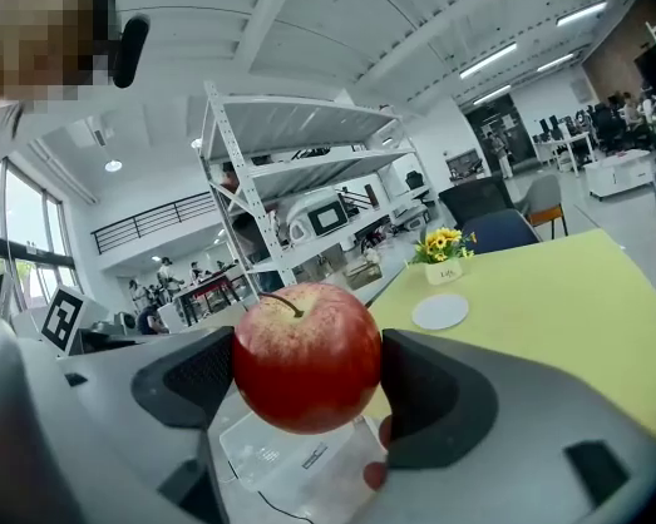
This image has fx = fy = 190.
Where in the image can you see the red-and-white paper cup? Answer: I don't see any red-and-white paper cup in this image.
Find the red apple and give the pixel. Answer: <306, 356>
Which is the more faraway one, the point at <238, 141> or the point at <279, 65>? Answer: The point at <279, 65>.
Are the camera and the white plate separated by more than 1 foot? Answer yes or no. Answer: Yes.
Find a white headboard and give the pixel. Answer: I don't see any white headboard in this image.
